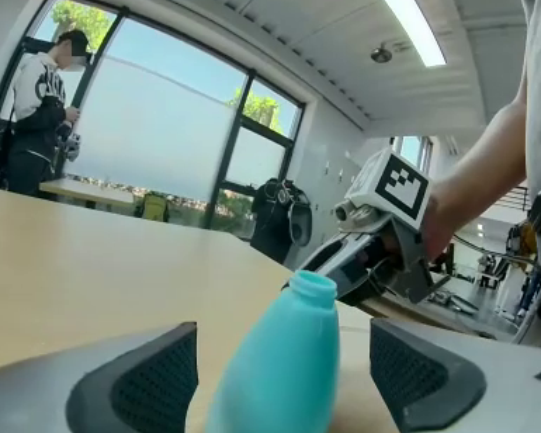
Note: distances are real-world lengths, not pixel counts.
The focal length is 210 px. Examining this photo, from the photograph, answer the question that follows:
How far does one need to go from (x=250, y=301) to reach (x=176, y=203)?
7.528ft

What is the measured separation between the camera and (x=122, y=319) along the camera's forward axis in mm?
239

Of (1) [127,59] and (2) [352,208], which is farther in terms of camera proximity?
(1) [127,59]

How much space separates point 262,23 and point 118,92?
173.4cm

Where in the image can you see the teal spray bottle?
(271, 388)

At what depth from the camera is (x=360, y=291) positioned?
0.235 m

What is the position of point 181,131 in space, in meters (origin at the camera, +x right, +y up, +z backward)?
(-1.022, 0.977, -2.277)

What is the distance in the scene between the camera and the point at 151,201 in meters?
1.998

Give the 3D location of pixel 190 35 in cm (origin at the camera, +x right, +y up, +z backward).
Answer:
(-95.2, 209.6, -197.6)

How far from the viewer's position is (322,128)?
2989mm

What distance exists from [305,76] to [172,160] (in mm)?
2007

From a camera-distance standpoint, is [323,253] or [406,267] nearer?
[406,267]

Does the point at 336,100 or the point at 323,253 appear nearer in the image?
the point at 323,253

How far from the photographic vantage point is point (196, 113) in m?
2.310

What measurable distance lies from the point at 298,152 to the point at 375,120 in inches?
64.89

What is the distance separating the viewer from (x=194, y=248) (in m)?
0.641

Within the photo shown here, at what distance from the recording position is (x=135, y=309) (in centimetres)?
26.9

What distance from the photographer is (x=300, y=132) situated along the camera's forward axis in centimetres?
301.9
